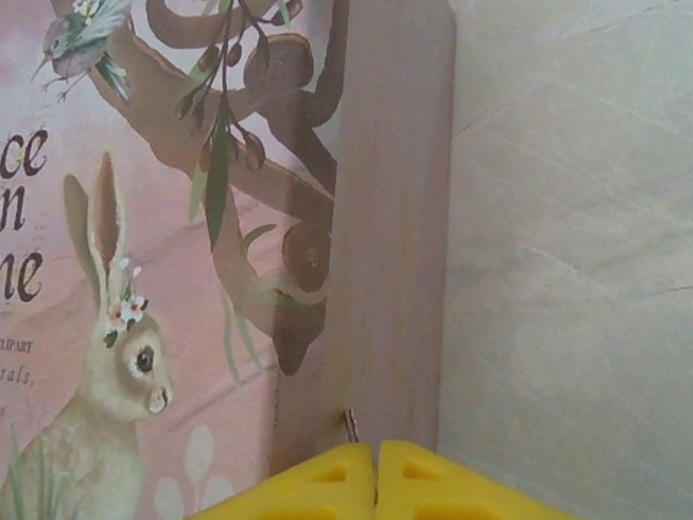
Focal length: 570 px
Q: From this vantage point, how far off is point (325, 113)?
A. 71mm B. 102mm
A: B.
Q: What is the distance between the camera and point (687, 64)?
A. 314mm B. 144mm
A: B.
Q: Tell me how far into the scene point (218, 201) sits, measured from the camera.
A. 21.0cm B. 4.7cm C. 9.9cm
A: C.
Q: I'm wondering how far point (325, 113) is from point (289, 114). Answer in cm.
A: 0.8cm
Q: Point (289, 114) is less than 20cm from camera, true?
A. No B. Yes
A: B.
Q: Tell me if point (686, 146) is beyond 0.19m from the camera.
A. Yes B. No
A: B.
